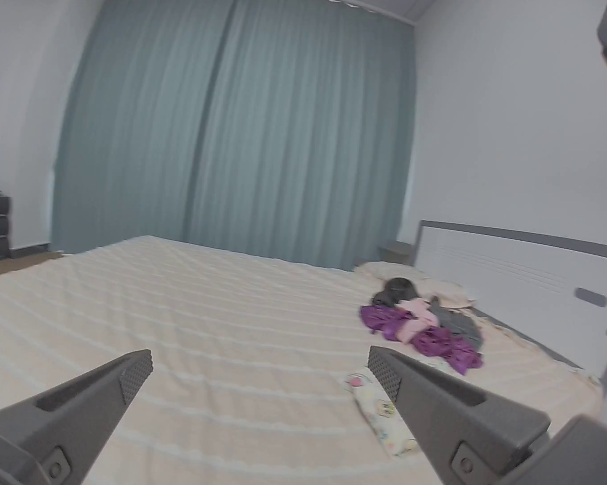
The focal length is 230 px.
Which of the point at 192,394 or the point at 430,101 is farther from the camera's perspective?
the point at 430,101

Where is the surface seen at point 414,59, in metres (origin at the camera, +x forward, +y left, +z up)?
(1.852, -1.172, 1.766)

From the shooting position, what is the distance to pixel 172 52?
4.676 ft

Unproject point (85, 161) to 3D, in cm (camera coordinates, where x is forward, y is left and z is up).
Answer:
(139.9, 187.3, 73.4)

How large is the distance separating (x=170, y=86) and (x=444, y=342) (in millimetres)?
2344

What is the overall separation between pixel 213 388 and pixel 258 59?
218.8 centimetres

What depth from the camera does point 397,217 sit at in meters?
2.037

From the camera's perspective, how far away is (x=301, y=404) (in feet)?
1.174

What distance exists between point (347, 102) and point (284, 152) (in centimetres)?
70.7

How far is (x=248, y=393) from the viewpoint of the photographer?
353 millimetres

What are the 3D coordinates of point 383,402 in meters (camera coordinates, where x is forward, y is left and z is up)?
(0.358, -0.150, -0.278)

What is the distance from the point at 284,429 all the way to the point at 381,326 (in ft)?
1.730

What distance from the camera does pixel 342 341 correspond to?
2.053ft

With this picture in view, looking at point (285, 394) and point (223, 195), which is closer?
point (285, 394)

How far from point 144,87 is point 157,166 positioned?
74.9 cm

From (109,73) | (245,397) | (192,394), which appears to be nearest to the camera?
(192,394)

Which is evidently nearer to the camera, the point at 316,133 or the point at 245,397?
the point at 245,397

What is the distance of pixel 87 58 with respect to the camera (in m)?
1.227

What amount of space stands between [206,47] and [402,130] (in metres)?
1.852

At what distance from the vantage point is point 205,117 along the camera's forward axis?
158.3 centimetres

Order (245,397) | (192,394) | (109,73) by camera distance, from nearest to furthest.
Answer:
(192,394), (245,397), (109,73)

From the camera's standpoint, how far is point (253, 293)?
2.766ft

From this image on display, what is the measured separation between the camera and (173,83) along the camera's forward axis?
1475 millimetres
